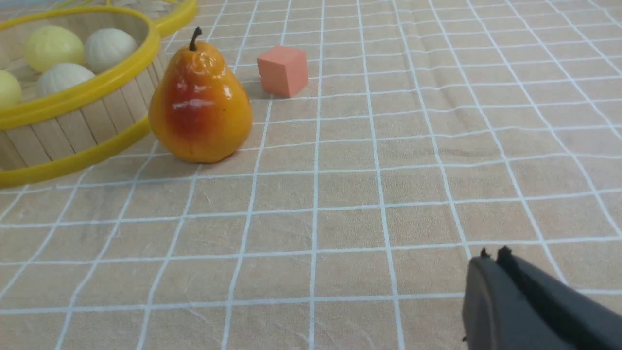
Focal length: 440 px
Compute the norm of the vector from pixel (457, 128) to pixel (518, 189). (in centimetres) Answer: 8.7 centimetres
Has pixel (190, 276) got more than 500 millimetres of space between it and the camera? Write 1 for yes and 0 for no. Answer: 0
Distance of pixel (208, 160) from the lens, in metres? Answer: 0.357 metres
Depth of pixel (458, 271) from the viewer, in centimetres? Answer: 26.5 centimetres
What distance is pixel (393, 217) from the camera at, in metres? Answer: 0.304 metres
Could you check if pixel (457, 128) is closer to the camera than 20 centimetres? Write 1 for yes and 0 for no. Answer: 0
